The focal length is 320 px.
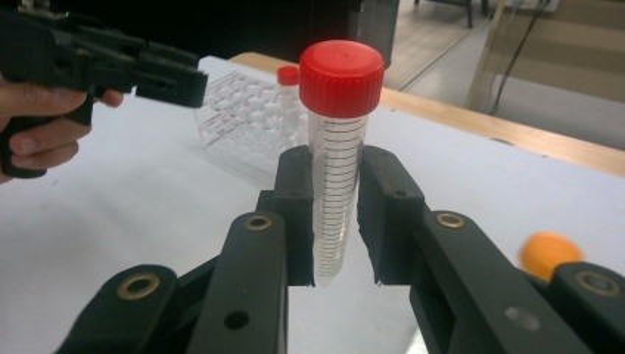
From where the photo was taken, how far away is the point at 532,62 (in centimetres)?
128.4

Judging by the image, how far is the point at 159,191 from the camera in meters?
0.35

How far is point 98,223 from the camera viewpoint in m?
0.32

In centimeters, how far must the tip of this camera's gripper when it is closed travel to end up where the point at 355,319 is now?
16.7

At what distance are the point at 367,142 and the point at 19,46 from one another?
1.106ft

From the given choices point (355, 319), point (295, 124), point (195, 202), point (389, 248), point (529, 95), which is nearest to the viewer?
point (389, 248)

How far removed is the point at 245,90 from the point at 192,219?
0.523 ft

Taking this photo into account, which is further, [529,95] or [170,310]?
[529,95]

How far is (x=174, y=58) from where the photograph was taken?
257 mm

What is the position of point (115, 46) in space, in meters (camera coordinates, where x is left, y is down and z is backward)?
(0.139, -0.092, -0.225)

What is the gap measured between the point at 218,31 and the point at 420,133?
1126 mm

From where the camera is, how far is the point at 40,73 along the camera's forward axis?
166 mm

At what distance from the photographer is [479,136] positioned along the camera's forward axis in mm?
461

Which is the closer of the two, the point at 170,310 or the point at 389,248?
the point at 170,310

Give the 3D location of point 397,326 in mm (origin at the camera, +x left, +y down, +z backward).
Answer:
(-64, 112, -238)

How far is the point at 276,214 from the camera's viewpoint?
0.07 meters

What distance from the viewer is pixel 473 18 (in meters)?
3.26

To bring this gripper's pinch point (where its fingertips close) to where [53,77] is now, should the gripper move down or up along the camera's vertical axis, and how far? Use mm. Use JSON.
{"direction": "up", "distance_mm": 58}

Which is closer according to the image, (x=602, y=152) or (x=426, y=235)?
(x=426, y=235)

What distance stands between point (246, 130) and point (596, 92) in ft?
4.89

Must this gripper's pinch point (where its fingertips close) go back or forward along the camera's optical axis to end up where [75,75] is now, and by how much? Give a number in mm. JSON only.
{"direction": "forward", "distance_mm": 51}

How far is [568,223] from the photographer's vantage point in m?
0.31

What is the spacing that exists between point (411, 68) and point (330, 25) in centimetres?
105.1

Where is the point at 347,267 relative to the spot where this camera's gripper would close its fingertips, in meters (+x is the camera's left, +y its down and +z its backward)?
(-0.021, 0.072, -0.163)

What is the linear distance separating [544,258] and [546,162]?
12.27 inches

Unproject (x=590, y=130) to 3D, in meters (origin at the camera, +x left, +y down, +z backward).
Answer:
(-1.467, -0.244, -1.676)

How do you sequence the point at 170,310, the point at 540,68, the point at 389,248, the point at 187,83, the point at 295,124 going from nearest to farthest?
the point at 170,310 < the point at 389,248 < the point at 187,83 < the point at 295,124 < the point at 540,68
